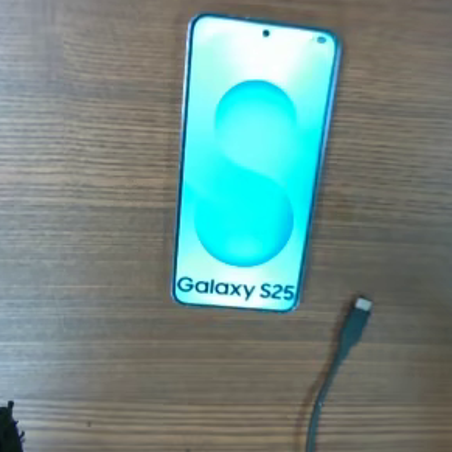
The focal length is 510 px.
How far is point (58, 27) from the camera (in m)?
0.23
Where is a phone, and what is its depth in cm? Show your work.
Pixel: (255, 163)
Edges: (244, 306), (265, 21)
Size in pixels = √((265 − 244)² + (306 − 21)²) = 286 px
Actual size ≈ 14.3 cm
Distance from the camera = focal length × actual size / size in pixels = 510 × 14.3 / 286 = 25.5 cm
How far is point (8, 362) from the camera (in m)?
0.28
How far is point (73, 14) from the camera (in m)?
0.23
